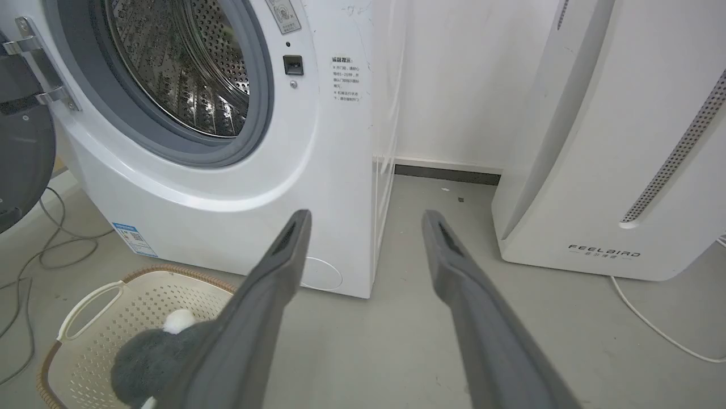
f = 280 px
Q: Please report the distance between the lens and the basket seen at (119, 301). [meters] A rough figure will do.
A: Roughly 0.49 m.
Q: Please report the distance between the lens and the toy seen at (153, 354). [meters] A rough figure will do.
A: Roughly 0.43 m.
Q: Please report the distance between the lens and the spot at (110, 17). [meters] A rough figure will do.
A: Roughly 0.43 m.
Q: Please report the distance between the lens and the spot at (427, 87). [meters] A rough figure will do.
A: Roughly 0.80 m.
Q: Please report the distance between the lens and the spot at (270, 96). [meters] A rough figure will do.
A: Roughly 0.37 m.
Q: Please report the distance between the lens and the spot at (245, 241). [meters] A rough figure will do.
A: Roughly 0.55 m.
